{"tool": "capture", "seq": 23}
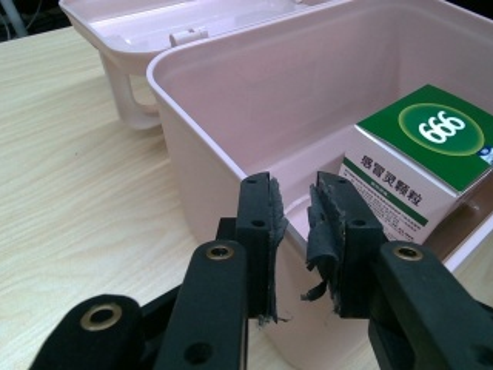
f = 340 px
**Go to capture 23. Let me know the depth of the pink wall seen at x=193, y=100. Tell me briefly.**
About 20.1 centimetres.

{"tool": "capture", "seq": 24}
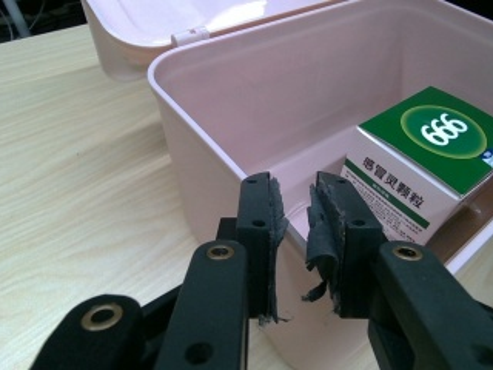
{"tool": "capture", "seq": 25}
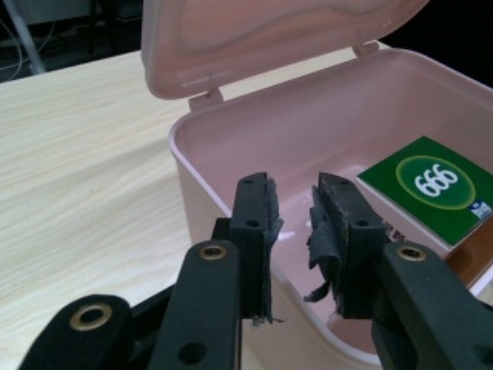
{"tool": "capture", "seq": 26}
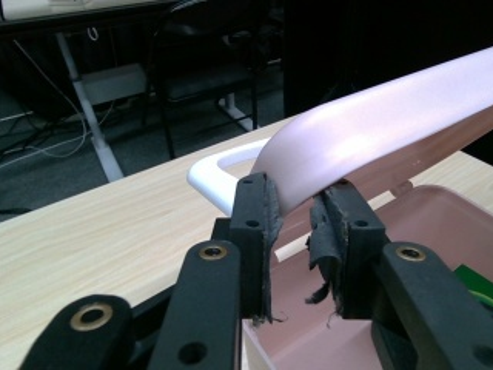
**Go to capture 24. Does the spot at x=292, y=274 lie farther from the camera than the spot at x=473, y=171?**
No.

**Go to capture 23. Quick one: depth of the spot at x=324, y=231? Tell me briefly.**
The depth is 8.7 centimetres.

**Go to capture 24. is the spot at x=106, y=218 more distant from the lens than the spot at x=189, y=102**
Yes.

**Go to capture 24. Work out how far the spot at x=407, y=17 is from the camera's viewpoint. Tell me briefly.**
24.8 centimetres.

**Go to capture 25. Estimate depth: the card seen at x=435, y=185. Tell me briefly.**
Depth: 22.5 centimetres.

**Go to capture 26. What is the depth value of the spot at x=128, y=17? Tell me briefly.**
Looks like 104.4 centimetres.

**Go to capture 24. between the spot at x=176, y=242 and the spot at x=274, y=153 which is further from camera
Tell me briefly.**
It would be the spot at x=274, y=153.

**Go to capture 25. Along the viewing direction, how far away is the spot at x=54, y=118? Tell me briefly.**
Around 39.3 centimetres.

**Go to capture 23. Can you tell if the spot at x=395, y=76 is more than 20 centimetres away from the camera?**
Yes.

